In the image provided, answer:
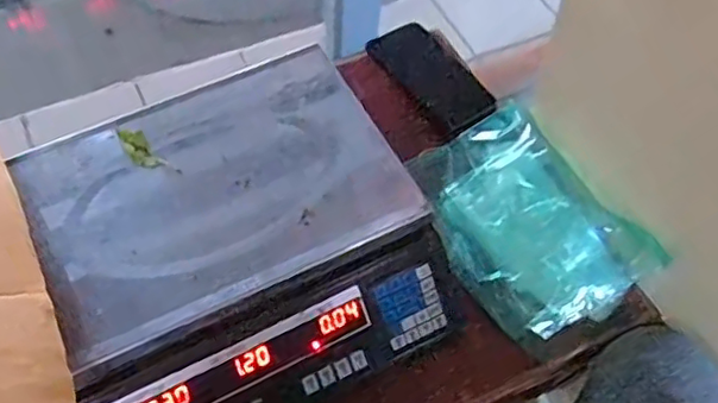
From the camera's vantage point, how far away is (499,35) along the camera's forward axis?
1511 millimetres

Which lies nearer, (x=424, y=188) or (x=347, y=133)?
(x=347, y=133)

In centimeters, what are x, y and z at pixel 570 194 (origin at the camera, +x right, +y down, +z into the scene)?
(21.3, -0.6, 71.2)

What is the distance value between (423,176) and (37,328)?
43.0 cm

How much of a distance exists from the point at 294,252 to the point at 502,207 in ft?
0.788

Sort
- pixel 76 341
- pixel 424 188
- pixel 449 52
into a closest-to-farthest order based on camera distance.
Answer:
pixel 76 341 → pixel 424 188 → pixel 449 52

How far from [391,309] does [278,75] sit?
9.95 inches

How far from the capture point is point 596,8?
59.9cm

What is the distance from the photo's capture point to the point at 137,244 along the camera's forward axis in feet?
1.876

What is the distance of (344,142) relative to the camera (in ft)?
2.043

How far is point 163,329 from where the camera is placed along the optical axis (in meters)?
0.543

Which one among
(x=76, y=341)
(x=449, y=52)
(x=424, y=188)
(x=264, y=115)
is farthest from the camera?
(x=449, y=52)

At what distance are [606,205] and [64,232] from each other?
0.494m

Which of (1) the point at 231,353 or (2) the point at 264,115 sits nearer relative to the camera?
(1) the point at 231,353

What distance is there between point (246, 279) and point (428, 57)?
39.4 centimetres

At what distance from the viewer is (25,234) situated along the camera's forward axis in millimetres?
506

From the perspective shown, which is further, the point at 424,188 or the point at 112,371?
the point at 424,188

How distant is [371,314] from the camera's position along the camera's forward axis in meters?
0.601

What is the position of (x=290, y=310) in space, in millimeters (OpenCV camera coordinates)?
(-58, 93, 572)

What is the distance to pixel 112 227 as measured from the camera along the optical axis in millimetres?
576

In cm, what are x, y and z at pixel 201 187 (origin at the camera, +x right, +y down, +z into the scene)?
(-14.0, -1.2, 60.7)

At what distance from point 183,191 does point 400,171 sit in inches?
7.57

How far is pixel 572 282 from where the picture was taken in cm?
65.2
